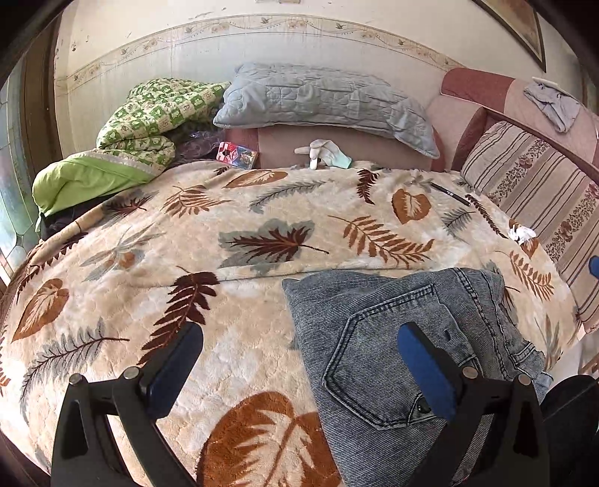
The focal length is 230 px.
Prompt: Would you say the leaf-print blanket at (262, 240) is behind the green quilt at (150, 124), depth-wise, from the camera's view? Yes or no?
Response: no

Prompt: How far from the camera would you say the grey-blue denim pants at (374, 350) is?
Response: 168 mm

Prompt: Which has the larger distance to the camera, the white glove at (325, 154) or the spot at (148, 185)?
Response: the white glove at (325, 154)

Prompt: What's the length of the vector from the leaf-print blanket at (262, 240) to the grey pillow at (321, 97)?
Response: 428 mm

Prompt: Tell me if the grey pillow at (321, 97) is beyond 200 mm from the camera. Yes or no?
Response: yes

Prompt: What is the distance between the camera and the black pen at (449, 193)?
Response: 540 mm

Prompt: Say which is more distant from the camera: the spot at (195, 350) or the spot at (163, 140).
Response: the spot at (163, 140)

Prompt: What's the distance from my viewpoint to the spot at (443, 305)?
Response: 187 mm

